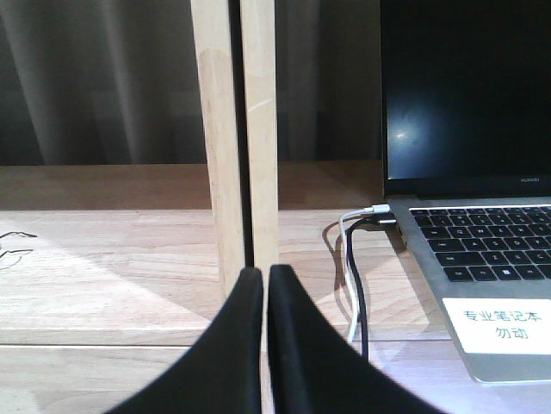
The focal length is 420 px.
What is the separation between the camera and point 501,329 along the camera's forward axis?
30.1cm

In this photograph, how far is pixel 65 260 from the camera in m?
0.405

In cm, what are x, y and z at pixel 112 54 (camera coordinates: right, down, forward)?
(-22.2, -19.3, 61.6)

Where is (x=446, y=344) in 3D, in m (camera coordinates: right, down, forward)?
(0.139, 0.120, 0.333)

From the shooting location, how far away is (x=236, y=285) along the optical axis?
10.3cm

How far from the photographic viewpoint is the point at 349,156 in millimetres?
673

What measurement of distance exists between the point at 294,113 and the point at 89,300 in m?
0.396

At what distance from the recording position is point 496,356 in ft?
0.928

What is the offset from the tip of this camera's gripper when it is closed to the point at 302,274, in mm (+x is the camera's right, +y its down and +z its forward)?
(32, 45, 257)

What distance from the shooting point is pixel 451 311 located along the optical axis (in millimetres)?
317

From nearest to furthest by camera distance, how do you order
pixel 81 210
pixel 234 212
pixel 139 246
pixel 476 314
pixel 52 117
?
pixel 234 212, pixel 476 314, pixel 139 246, pixel 81 210, pixel 52 117

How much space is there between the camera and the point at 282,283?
0.341 ft

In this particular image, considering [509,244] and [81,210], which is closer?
[509,244]

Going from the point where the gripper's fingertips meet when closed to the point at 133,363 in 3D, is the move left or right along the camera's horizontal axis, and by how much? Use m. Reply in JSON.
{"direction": "left", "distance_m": 0.107}

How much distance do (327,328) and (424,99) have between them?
1.394 ft

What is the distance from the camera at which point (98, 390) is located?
1.187 feet

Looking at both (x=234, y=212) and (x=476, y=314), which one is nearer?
(x=234, y=212)

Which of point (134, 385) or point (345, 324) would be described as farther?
point (134, 385)

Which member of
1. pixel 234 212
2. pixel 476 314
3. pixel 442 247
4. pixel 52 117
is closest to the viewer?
pixel 234 212

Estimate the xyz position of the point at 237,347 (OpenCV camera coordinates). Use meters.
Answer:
(-0.005, 0.028, 0.077)

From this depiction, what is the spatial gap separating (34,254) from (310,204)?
0.287 meters

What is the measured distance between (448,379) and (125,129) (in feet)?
1.811

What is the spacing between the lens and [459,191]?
466 mm

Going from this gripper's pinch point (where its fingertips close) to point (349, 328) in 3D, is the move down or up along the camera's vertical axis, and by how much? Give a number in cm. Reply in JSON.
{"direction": "down", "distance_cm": 7.5}

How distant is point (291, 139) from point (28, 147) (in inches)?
16.43

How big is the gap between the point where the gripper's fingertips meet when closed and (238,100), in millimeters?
155

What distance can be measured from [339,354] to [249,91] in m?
0.188
